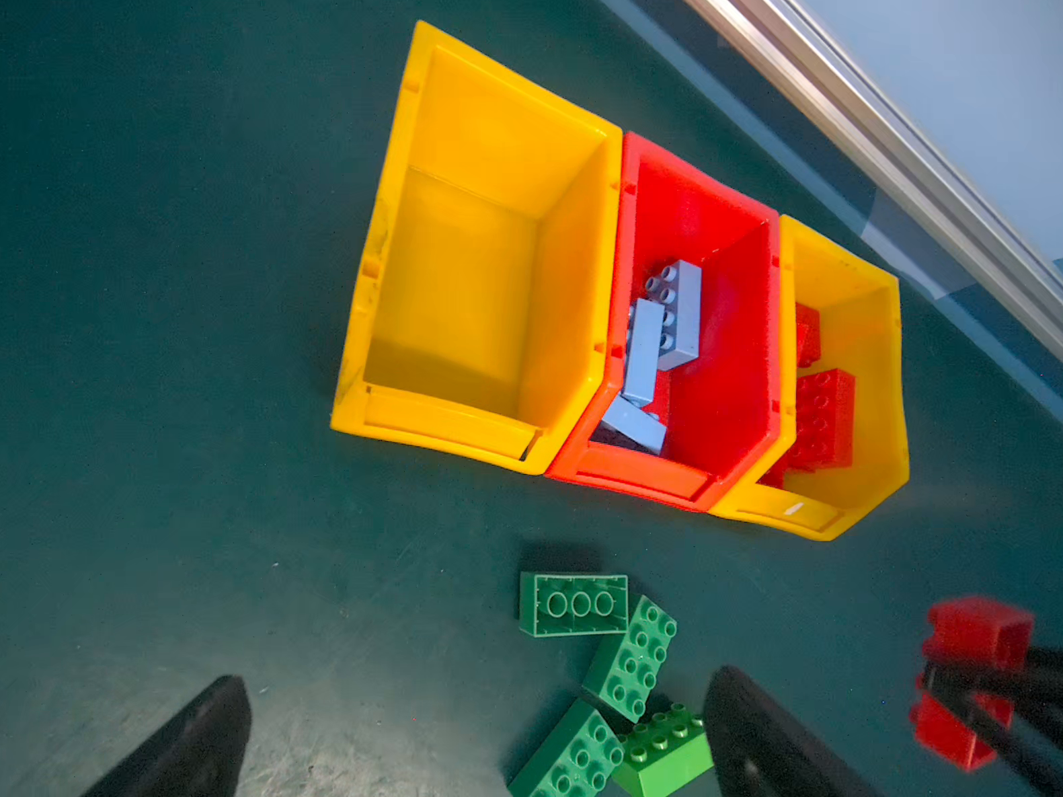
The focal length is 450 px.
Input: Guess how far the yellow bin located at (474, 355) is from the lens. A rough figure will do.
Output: approximately 29 centimetres
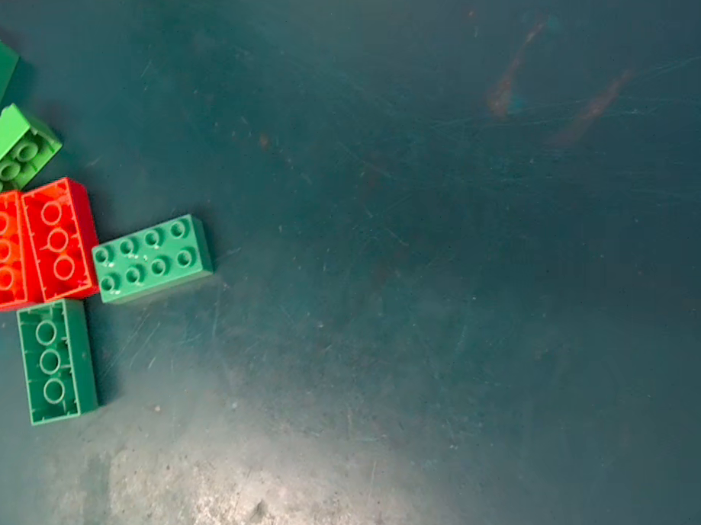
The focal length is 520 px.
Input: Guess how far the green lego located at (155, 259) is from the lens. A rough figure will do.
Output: approximately 29 centimetres
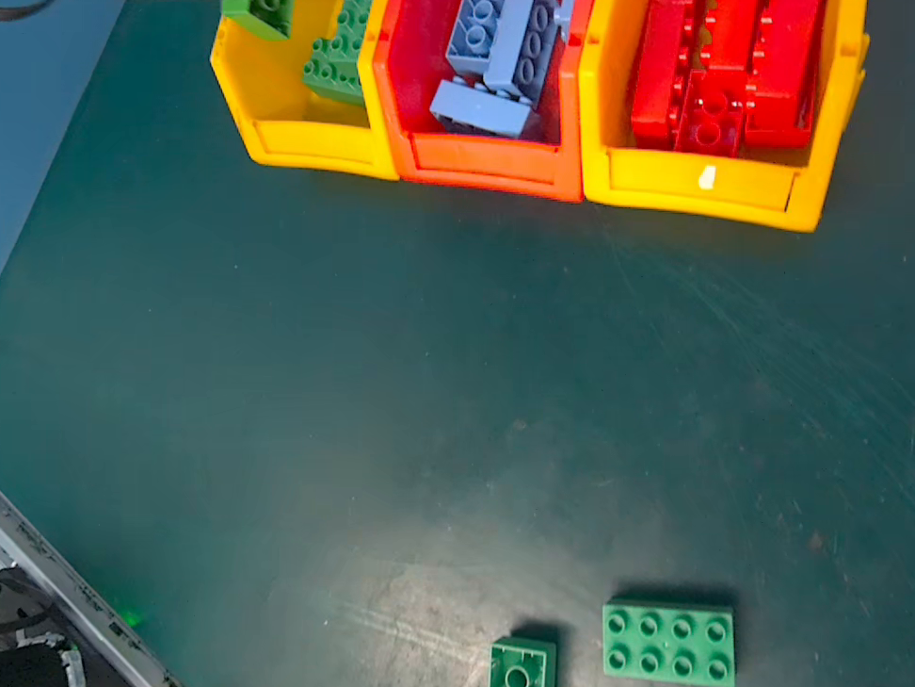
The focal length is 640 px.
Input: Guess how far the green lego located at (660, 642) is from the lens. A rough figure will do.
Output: approximately 31 centimetres
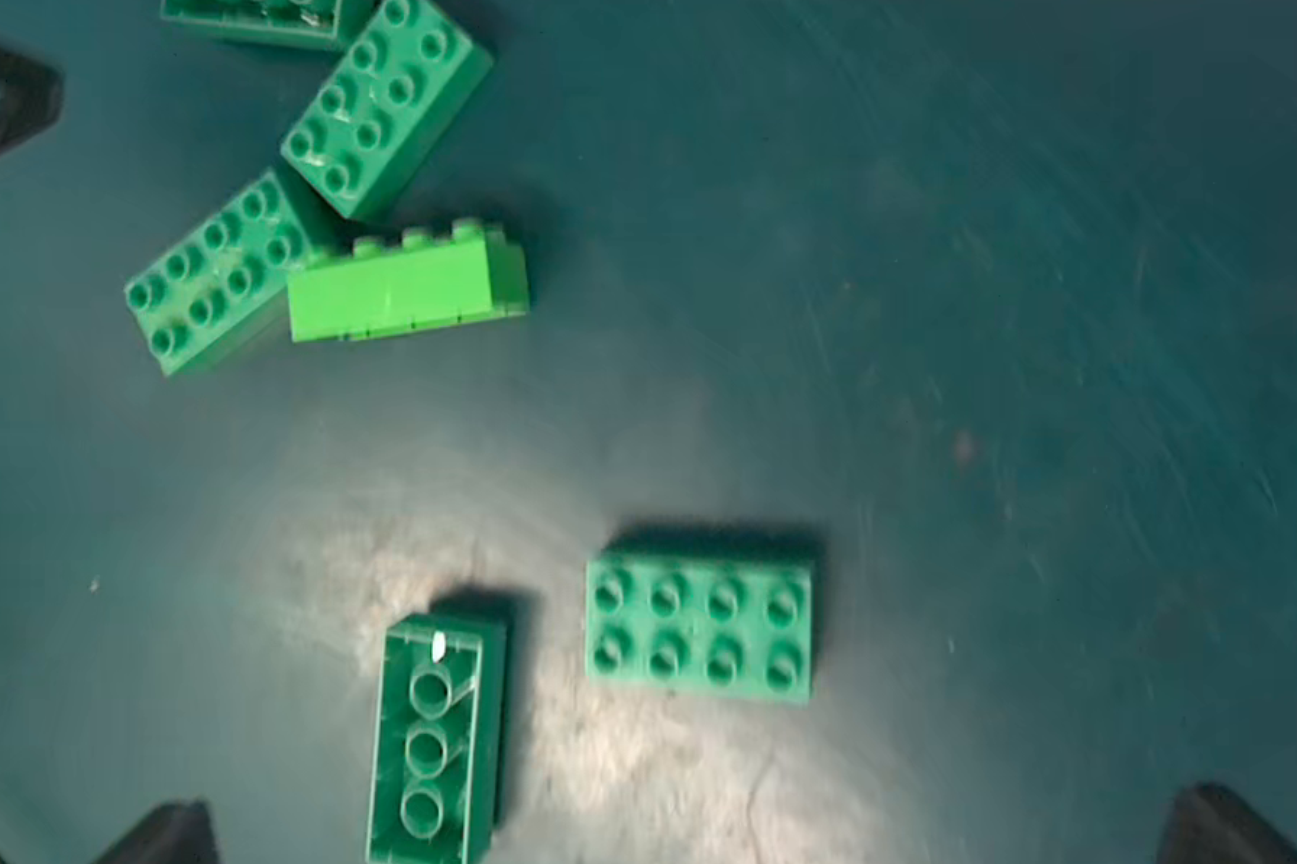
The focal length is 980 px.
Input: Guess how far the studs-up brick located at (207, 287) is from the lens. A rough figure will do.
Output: approximately 31 centimetres
